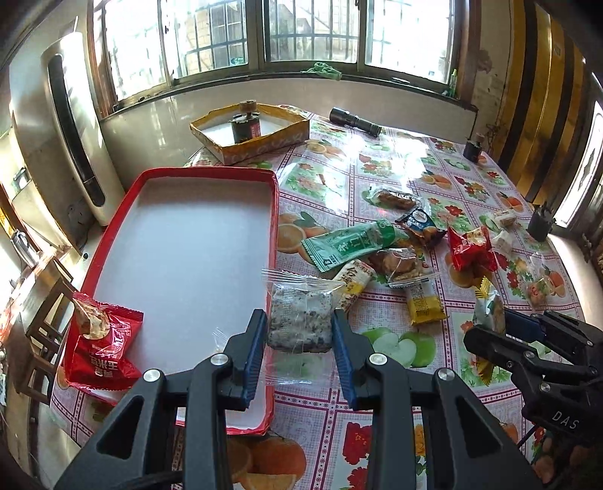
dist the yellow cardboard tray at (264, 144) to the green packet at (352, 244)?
Around 0.243 meters
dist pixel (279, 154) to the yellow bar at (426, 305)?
Around 0.336 meters
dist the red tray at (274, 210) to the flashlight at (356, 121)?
Around 0.485 meters
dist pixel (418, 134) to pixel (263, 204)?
Around 0.629 meters
